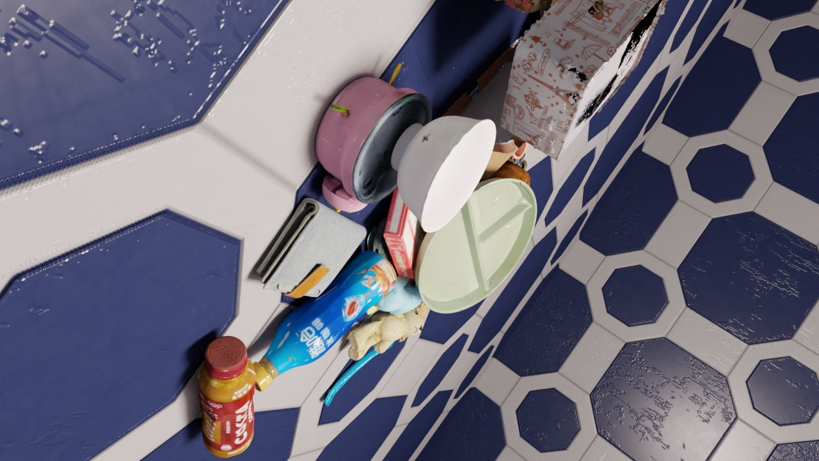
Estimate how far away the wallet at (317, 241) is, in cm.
63.5
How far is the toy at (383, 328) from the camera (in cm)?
94.8
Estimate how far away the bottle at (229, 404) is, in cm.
63.0
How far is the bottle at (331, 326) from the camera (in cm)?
71.1
